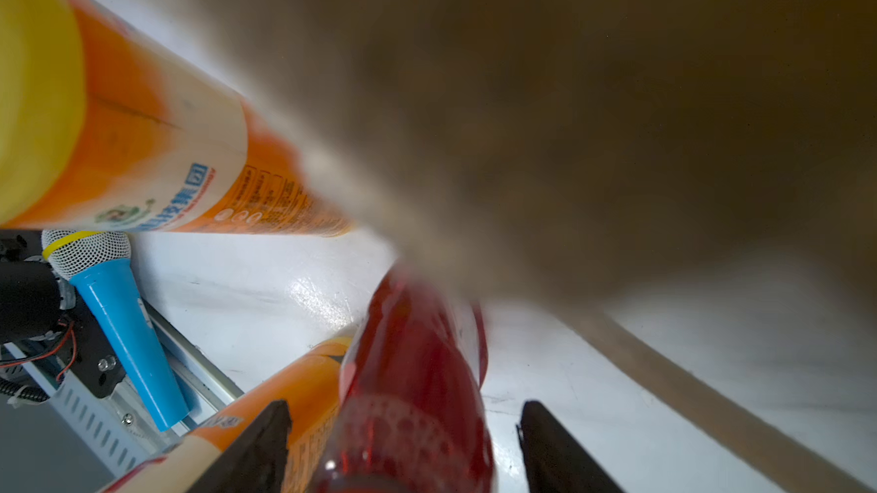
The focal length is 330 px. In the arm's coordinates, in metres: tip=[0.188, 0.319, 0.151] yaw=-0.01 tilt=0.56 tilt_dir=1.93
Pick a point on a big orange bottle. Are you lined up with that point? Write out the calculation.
Big orange bottle: at (89, 136)
Spot straight below the gripper: (448, 325)
Error right in the image ≈ -0.055 m
Error up in the image ≈ 0.065 m
Image right, in the arm's axes = (cos(yaw), sin(yaw)) = (cos(-0.01), sin(-0.01)) = (1.000, -0.010)
Image up, in the arm's axes = (-sin(yaw), cos(yaw)) = (0.010, 1.000)
Move = error right × image right + error up × image up = -0.055 × (1.000, -0.010) + 0.065 × (0.010, 1.000) = (-0.054, 0.066) m
Target = tip + move = (0.188, 0.319) + (-0.054, 0.066) = (0.134, 0.385) m
Distance to move = √((-0.054)² + 0.066²) = 0.085 m
Lined up (within 0.02 m)? 0.085 ≥ 0.02, so no
